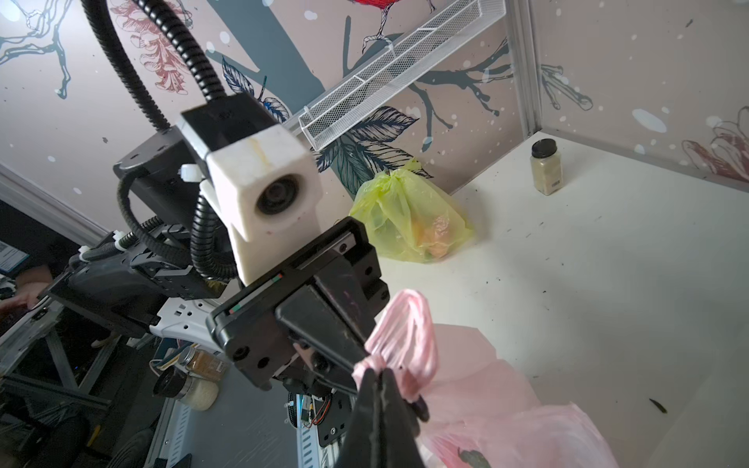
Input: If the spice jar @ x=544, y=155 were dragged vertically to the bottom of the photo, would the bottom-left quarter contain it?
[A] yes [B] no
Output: [B] no
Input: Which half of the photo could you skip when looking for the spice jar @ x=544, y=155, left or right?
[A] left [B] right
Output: [A] left
